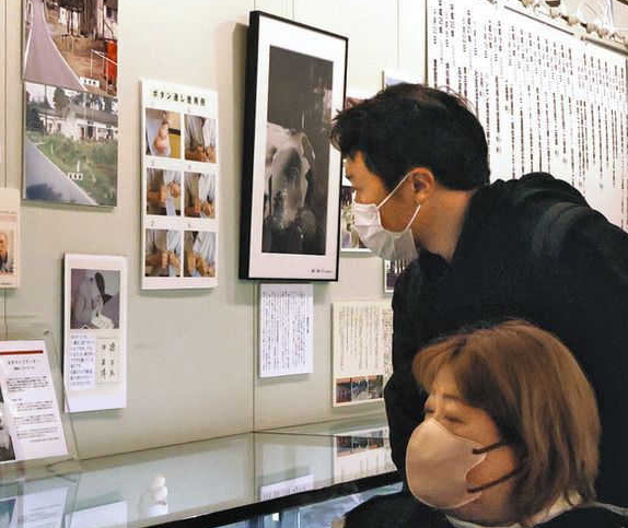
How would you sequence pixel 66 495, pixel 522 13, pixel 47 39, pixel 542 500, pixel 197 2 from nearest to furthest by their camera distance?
pixel 542 500, pixel 66 495, pixel 47 39, pixel 197 2, pixel 522 13

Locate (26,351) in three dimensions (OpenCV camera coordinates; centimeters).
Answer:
(-59, 18, 291)

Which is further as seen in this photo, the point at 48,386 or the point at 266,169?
the point at 266,169

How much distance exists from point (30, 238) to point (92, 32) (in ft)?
1.65

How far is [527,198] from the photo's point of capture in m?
2.10

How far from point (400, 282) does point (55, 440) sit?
98 cm

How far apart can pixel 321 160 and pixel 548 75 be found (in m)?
1.68

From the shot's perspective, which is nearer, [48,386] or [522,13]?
[48,386]

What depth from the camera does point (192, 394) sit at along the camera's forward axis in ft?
11.6

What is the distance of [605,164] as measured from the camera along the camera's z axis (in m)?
5.88

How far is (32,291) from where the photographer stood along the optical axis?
2980 mm

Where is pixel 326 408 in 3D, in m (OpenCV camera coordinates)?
(0.04, 0.42, 4.15)

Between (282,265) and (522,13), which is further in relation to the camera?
(522,13)

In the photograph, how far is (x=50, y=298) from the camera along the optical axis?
3030 mm

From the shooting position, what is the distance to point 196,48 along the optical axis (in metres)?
3.54

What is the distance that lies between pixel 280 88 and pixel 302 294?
0.59 metres

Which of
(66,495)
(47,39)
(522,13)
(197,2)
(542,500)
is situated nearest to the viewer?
(542,500)

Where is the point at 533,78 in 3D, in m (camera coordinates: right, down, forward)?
(0.80, -0.68, 5.29)

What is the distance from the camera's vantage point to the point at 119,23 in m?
3.25

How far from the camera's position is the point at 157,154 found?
3.36 meters

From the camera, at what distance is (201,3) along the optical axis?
11.7 ft

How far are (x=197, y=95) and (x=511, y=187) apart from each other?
1.52 meters

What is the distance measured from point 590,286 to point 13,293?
1393 mm
